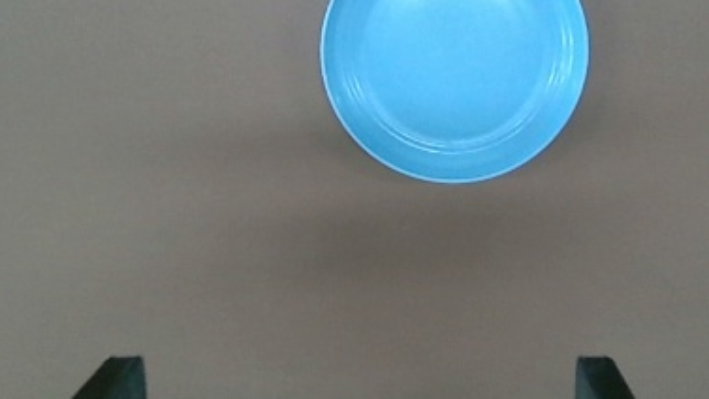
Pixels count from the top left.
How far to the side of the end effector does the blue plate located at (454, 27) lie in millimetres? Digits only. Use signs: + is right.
+44

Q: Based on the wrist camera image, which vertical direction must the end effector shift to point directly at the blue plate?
up

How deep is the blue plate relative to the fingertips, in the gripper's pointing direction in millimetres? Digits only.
396

